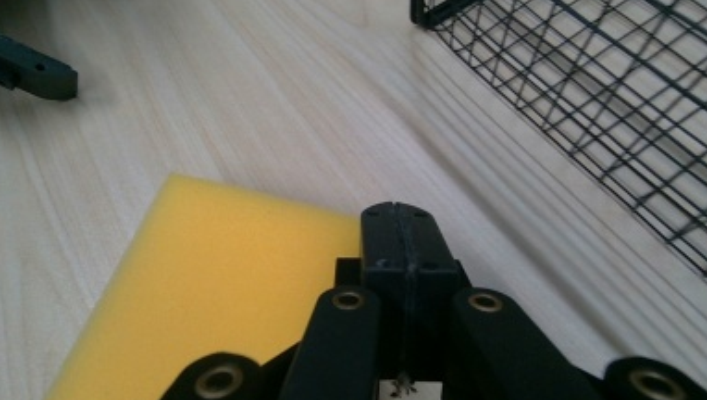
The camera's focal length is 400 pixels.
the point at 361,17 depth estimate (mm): 185
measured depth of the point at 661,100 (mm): 149
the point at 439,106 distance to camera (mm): 160
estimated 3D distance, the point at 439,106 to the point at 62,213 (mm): 157
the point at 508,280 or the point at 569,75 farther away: point at 569,75
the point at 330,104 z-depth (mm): 166
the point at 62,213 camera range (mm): 161
